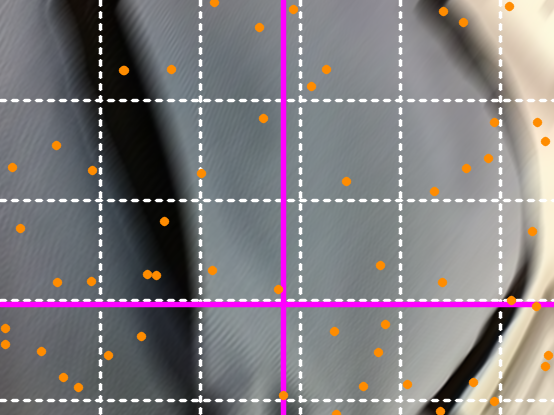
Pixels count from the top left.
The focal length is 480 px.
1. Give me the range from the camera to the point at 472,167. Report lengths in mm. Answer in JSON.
{"estimate_mm": 168}
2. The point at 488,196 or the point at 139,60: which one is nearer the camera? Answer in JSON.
{"estimate": "point at 139,60"}
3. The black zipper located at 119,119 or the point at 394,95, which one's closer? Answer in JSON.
{"estimate": "black zipper located at 119,119"}
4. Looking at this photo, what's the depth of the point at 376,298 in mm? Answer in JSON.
{"estimate_mm": 126}
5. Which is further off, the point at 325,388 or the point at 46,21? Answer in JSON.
{"estimate": "point at 325,388"}
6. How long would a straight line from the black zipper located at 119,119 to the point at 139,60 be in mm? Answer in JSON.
{"estimate_mm": 13}
